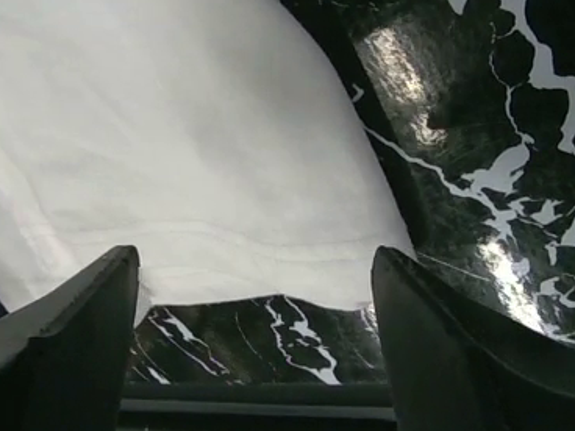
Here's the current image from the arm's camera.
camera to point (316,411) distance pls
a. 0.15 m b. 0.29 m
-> b
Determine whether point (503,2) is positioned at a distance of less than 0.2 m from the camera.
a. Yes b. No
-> a
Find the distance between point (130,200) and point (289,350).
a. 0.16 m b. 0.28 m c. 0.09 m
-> c
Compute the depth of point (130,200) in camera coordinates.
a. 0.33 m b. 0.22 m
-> b
